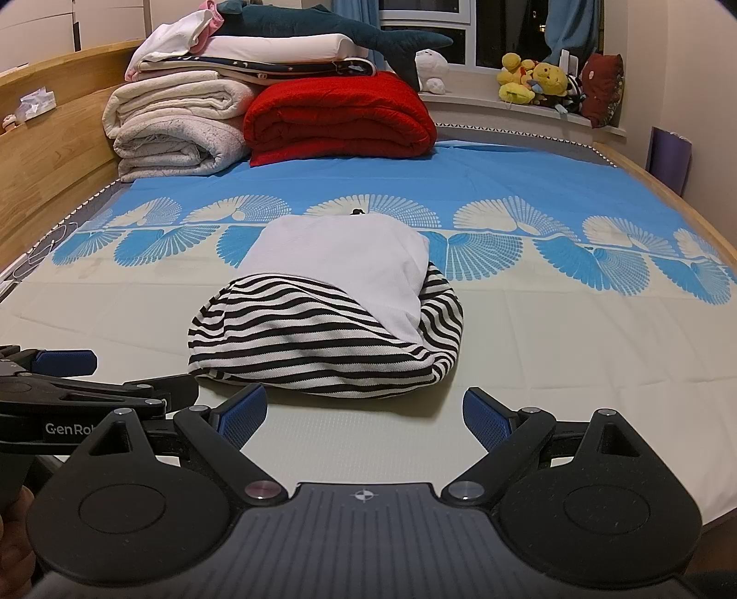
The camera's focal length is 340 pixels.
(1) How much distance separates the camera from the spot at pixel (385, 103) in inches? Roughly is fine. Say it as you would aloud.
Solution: Thirty-three inches.
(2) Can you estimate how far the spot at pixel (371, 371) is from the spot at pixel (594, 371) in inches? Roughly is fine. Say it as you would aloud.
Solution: Eleven inches.
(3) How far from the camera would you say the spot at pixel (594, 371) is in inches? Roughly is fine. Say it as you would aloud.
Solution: Fourteen inches.
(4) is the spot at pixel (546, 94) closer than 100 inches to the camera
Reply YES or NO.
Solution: YES.
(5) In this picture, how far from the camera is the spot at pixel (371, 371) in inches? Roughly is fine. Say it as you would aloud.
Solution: Twelve inches.
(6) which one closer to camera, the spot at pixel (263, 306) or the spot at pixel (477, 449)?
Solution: The spot at pixel (477, 449).
